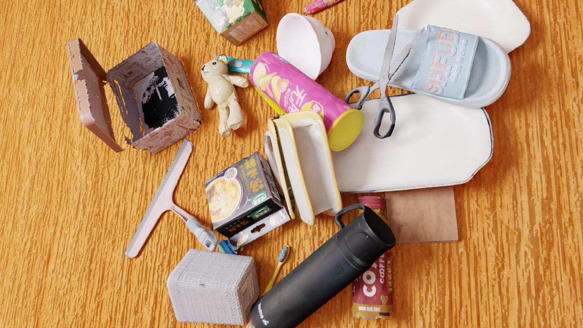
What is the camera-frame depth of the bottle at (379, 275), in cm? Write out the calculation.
Edges: (372, 195), (371, 320)
Actual size across the view ≈ 18.4 cm
Size in pixels = sqrt((372 - 371)^2 + (320 - 195)^2) = 125 px
Focal length ≈ 420 px
Depth = focal length * actual size / size in pixels = 420 * 18.4 / 125 = 61.8 cm
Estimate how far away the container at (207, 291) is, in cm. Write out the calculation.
Edges: (167, 286), (258, 286)
Actual size across the view ≈ 14.5 cm
Size in pixels = 258 - 167 = 91 px
Depth = focal length * actual size / size in pixels = 420 * 14.5 / 91 = 66.9 cm
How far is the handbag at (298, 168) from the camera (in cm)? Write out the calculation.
Edges: (287, 113), (312, 225)
Actual size across the view ≈ 18.0 cm
Size in pixels = sqrt((312 - 287)^2 + (225 - 113)^2) = 115 px
Depth = focal length * actual size / size in pixels = 420 * 18.0 / 115 = 65.7 cm
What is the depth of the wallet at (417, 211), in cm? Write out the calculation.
Edges: (386, 213), (456, 213)
Actual size across the view ≈ 10.5 cm
Size in pixels = 456 - 386 = 70 px
Depth = focal length * actual size / size in pixels = 420 * 10.5 / 70 = 63.0 cm
